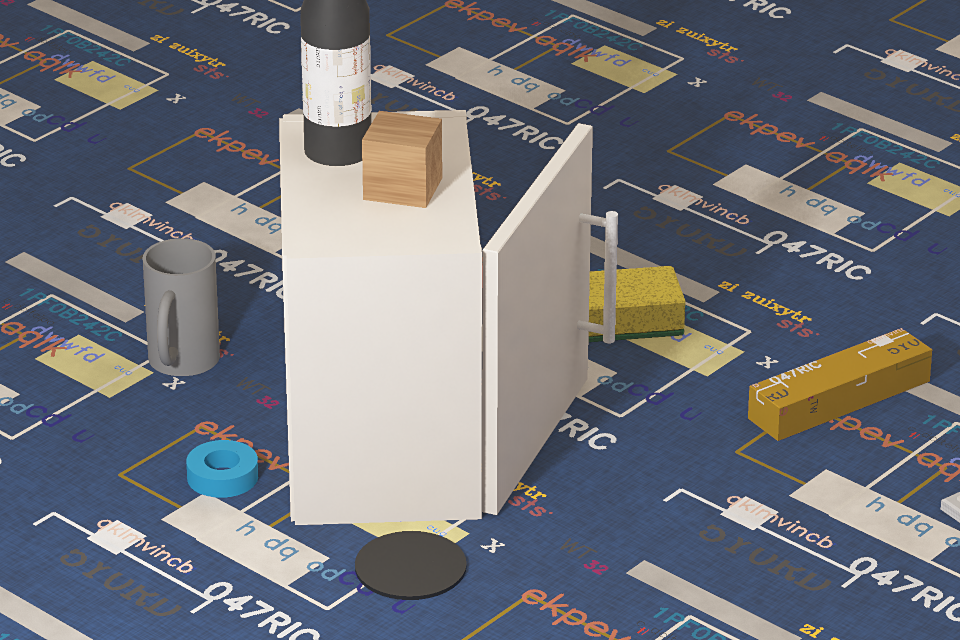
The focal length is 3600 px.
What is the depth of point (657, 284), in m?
3.446
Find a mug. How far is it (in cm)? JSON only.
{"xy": [181, 307], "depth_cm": 334.1}
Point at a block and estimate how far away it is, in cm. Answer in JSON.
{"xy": [402, 159], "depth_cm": 308.4}
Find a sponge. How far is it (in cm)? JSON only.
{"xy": [640, 303], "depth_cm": 341.8}
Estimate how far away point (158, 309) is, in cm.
331.7
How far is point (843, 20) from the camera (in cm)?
399.8
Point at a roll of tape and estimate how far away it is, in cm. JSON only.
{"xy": [222, 479], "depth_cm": 320.3}
